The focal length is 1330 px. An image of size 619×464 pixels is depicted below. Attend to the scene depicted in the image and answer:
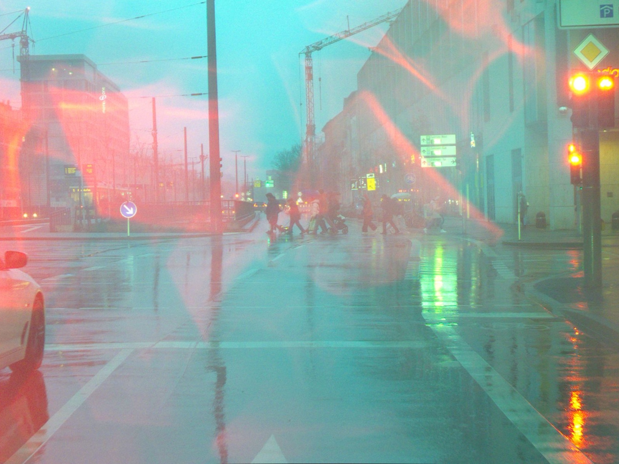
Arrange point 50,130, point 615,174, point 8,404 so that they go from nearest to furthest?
point 8,404
point 50,130
point 615,174

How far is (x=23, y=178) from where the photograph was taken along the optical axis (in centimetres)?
4865

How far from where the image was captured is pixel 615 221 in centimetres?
6039

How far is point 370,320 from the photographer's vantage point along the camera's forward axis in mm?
66698

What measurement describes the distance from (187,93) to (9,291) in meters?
39.6

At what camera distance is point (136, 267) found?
49.5 metres

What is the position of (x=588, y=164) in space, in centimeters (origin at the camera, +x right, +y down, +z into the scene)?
(1025, -246, 4863)

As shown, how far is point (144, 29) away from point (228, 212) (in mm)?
9756

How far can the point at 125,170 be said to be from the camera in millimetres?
49302

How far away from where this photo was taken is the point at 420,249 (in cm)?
7148

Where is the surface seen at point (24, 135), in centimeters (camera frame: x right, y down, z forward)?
(-1043, -353, 4854)

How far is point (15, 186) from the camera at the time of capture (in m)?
48.6

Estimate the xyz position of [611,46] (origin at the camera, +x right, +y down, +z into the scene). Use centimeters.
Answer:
(462, -282, 2024)

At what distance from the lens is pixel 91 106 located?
49.0 metres

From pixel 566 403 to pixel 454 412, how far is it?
46232 millimetres

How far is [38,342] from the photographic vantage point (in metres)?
11.4

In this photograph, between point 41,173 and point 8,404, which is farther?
point 41,173

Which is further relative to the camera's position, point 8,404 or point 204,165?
point 204,165

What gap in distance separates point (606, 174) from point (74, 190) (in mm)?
25028

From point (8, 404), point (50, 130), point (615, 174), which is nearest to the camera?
point (8, 404)

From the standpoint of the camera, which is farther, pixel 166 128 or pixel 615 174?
pixel 615 174

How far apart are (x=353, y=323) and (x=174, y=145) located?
20.3 m

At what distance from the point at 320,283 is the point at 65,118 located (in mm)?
21412
